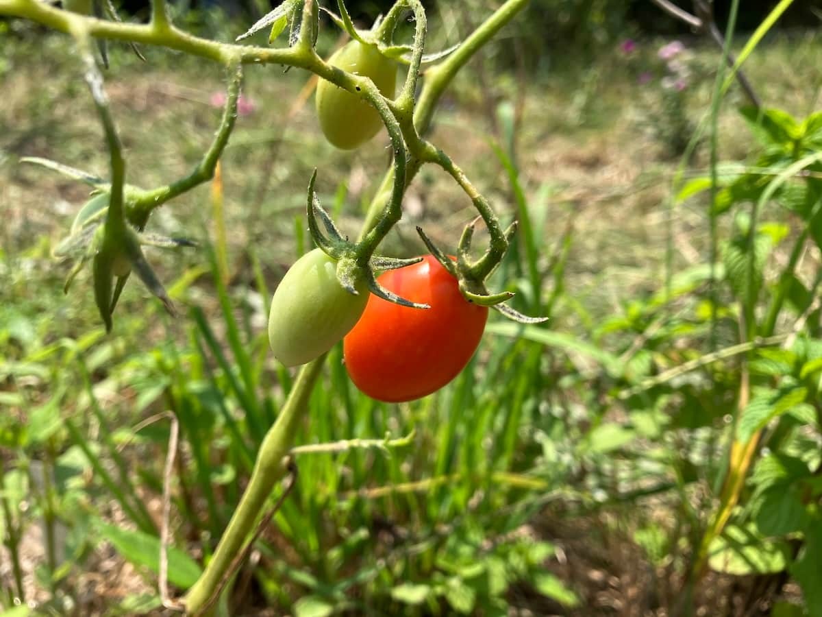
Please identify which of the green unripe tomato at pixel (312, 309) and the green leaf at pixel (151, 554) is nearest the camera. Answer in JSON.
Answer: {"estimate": "green unripe tomato"}
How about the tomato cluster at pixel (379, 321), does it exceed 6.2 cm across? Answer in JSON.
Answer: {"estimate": false}
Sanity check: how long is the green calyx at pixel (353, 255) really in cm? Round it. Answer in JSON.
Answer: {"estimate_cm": 3}
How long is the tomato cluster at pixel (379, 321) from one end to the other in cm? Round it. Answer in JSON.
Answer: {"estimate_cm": 8}
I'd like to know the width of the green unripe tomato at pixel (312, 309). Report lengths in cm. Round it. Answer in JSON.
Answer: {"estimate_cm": 2}
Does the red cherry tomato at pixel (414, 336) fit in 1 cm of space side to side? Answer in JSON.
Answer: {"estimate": false}
